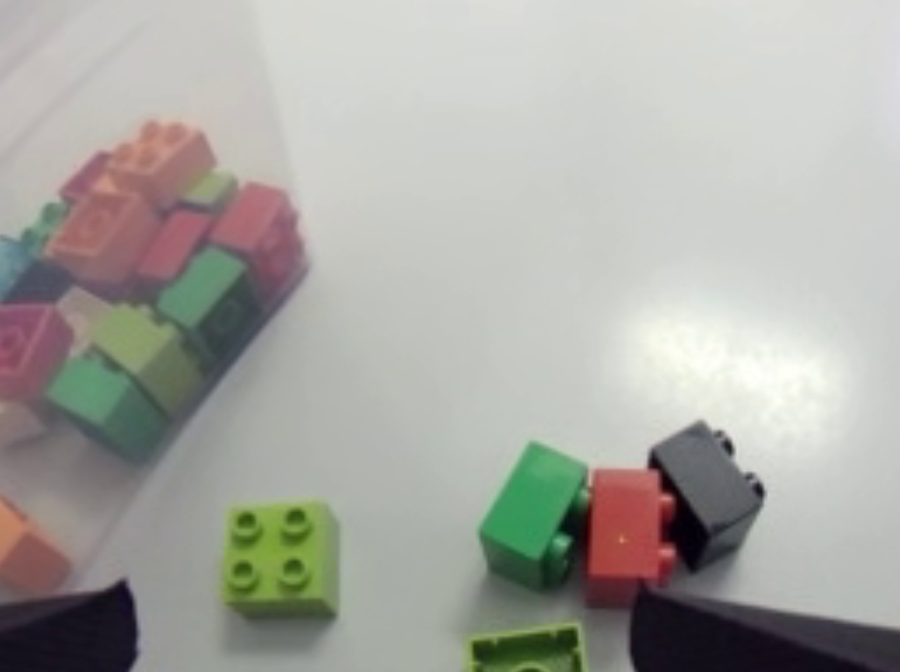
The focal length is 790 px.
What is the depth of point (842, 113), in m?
0.303
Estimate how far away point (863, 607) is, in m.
0.203
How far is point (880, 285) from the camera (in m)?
0.255
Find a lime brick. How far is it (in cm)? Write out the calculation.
Position in the image: (281, 561)
Endpoints: (222, 560), (337, 560)
Span in the image = 337 − 222 = 115 px
Actual span ≈ 3.5 cm
Depth = focal length × actual span ÷ span in the image = 790 × 3.5 ÷ 115 = 24.0 cm
